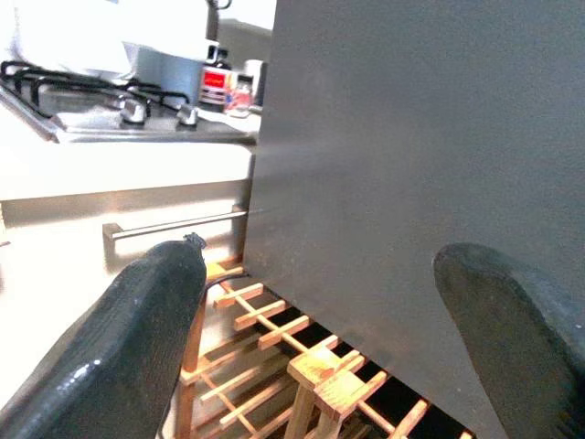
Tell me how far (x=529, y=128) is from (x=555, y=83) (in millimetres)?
35

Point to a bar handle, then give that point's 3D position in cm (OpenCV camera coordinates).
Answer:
(169, 225), at (-15.5, 0.2, 46.7)

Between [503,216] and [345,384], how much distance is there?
0.227m

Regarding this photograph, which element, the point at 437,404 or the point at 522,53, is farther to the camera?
the point at 437,404

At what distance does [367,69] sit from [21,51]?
62.8 cm

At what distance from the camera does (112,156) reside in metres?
0.384

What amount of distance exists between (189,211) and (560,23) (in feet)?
1.343

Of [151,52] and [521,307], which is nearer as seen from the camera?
[521,307]

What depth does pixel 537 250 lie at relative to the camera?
0.303 meters

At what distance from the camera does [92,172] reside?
37.1 cm

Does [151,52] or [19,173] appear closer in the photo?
[19,173]

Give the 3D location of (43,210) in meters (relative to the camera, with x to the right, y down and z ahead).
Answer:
(-0.245, -0.013, 0.366)

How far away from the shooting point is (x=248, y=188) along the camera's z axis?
0.518 m

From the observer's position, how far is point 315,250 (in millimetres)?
471

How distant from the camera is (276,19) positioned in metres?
0.462

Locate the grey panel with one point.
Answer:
(411, 182)

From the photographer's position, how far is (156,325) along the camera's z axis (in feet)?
0.225

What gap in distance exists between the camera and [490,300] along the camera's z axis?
78mm

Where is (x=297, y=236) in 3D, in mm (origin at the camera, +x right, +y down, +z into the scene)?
(6, 17, 497)
